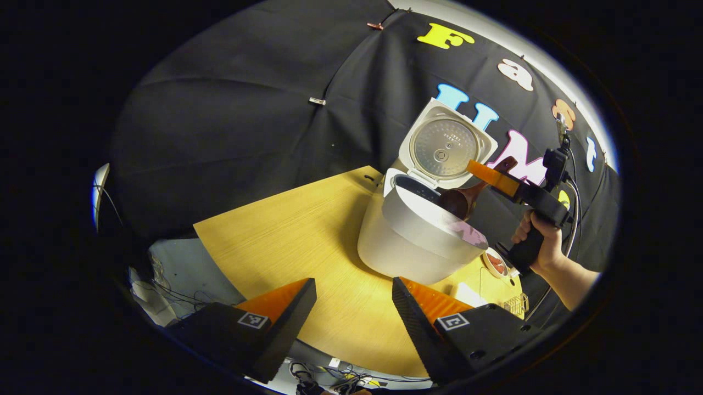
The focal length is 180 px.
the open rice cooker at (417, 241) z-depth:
24.4 centimeters
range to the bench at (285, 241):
30.0 centimeters
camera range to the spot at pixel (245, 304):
8.3 centimeters
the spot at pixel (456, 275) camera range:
41.8 centimeters
